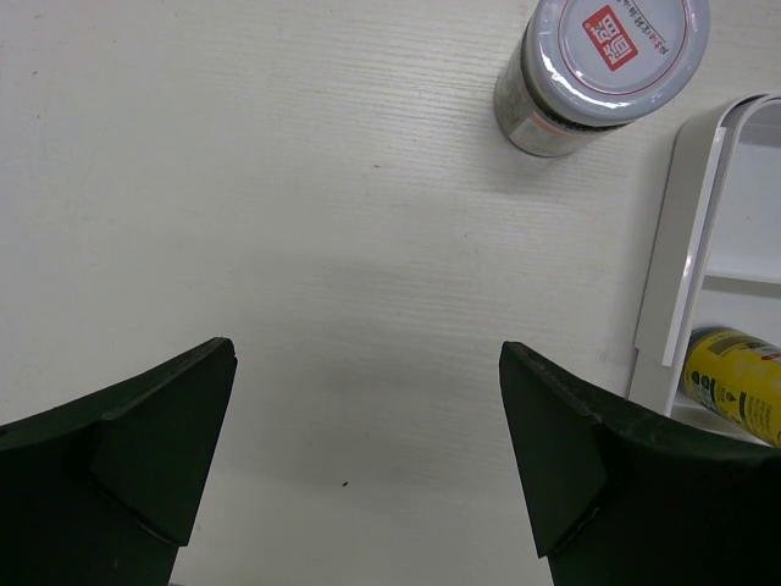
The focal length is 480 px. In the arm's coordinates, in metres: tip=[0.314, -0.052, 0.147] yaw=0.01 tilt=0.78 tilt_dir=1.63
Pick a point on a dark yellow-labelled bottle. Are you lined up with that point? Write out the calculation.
Dark yellow-labelled bottle: pixel (734, 366)
Where the gripper would land if it went straight down: (385, 301)
Offset right in the image ≈ 0.164 m
Offset up in the image ≈ -0.023 m
Image right, in the arm's axes = (cos(yaw), sin(yaw)) = (cos(0.01), sin(0.01)) = (1.000, 0.010)
Image up, in the arm's axes = (-sin(yaw), cos(yaw)) = (-0.010, 1.000)
Move = offset right × image right + offset up × image up = 0.164 × (1.000, 0.010) + (-0.023) × (-0.010, 1.000) = (0.164, -0.021) m
New position = tip + move = (0.314, -0.052) + (0.164, -0.021) = (0.478, -0.073) m
Length of the move = √(0.164² + (-0.021)²) = 0.165 m
Lined up (within 0.02 m)? 0.165 ≥ 0.02, so no
